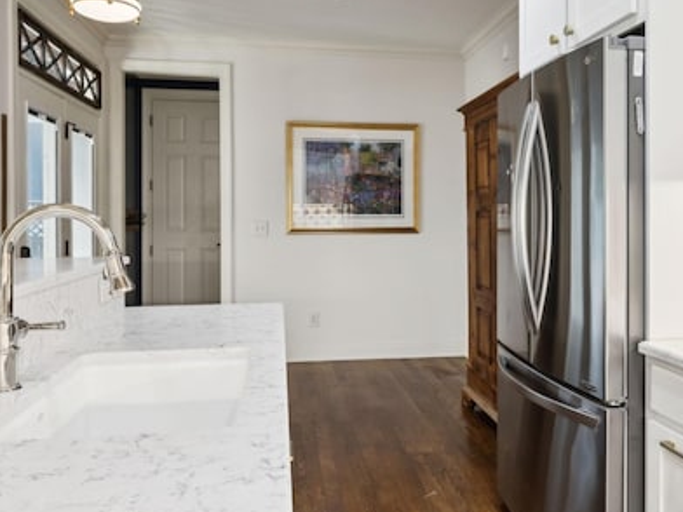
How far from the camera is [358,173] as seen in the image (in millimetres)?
4834

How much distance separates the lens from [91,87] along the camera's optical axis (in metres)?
4.29

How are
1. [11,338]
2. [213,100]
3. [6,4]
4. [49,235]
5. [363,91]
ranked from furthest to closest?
[213,100] > [363,91] > [49,235] > [6,4] > [11,338]

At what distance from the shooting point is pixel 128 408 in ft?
5.07

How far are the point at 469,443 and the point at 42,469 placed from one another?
8.86 feet

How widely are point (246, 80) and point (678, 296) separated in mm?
3694

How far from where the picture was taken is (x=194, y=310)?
215 centimetres

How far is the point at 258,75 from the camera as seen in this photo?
185 inches

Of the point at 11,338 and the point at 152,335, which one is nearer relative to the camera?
the point at 11,338

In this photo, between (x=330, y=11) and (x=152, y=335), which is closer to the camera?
(x=152, y=335)

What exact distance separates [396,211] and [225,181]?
1335 millimetres

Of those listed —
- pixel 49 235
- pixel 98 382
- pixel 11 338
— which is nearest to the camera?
pixel 11 338

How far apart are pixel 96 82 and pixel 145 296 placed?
86.1 inches

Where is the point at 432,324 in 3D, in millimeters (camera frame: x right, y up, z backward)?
(742, -547, -5036)

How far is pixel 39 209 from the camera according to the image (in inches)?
46.9

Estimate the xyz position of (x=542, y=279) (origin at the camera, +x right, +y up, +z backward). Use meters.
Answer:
(0.66, -0.08, -2.01)

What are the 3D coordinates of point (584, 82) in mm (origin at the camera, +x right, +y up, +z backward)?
(706, 503, -1742)

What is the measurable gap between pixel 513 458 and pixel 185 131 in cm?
457

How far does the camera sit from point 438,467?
2969 millimetres

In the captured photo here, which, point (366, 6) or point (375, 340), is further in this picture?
point (375, 340)

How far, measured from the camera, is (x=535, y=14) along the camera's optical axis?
7.76 ft

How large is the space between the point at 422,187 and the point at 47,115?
8.81ft

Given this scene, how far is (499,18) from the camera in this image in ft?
13.0
